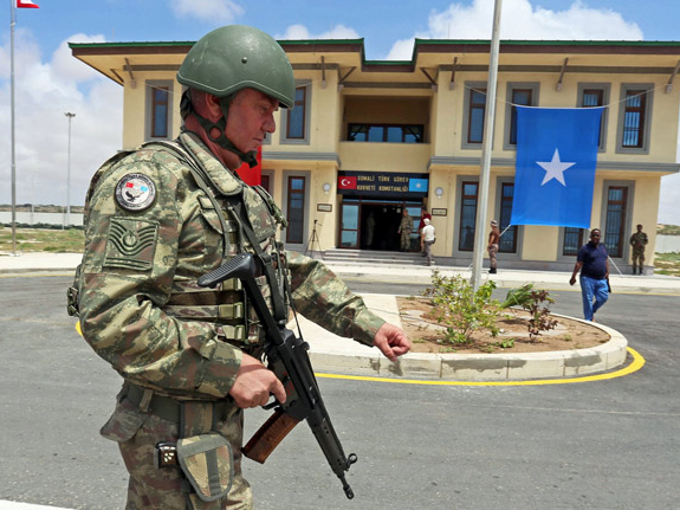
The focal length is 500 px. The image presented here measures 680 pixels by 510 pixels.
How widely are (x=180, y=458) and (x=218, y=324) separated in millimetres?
373

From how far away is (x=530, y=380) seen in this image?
16.8 ft

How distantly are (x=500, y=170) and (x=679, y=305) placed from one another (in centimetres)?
862

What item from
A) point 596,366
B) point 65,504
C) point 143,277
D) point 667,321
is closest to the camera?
point 143,277

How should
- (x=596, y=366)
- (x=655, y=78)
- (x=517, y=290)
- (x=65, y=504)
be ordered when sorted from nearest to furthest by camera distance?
(x=65, y=504)
(x=596, y=366)
(x=517, y=290)
(x=655, y=78)

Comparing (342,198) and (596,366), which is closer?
(596,366)

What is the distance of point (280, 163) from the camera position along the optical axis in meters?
19.5

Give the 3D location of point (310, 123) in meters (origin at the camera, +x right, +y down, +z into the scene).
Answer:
(-1.14, -5.08, 19.34)

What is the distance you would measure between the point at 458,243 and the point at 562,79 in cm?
703

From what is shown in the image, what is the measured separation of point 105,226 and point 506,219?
1907 centimetres

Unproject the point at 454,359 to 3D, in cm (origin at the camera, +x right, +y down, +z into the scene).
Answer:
(118, 107, 513)

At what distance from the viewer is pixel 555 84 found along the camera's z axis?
60.3ft

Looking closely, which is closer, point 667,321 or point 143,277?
point 143,277

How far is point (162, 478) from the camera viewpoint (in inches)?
56.0

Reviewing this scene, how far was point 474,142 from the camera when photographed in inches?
739

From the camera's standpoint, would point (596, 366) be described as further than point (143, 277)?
Yes

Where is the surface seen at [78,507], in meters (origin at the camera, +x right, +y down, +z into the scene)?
(-1.35, 1.30, 2.59)

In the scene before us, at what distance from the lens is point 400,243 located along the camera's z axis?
2188cm

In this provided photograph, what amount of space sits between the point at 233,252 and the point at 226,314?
18cm

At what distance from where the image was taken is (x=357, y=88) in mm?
20276

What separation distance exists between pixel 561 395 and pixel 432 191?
15.1 meters

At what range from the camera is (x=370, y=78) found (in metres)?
20.1

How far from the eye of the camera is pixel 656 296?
12.9 meters
